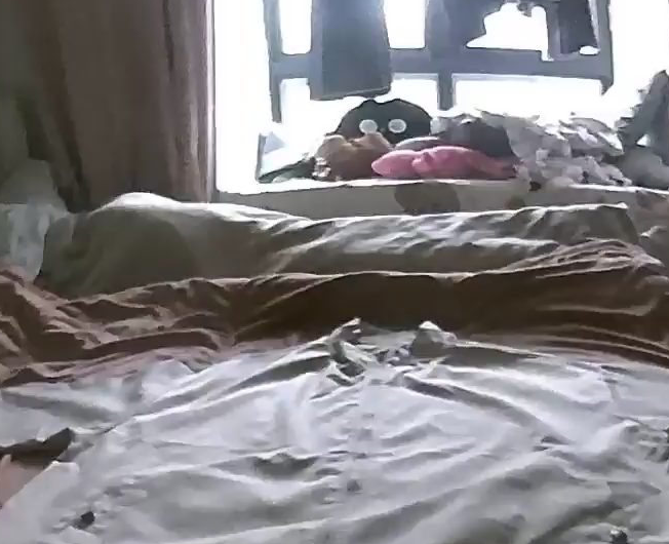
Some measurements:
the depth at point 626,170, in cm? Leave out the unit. 212.9
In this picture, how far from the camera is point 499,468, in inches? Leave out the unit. 21.7
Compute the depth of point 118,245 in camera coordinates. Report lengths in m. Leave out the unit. 1.507
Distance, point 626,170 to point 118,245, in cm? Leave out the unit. 164.5
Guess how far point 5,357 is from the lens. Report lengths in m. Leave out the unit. 1.115
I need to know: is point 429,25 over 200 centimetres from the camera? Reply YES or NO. YES
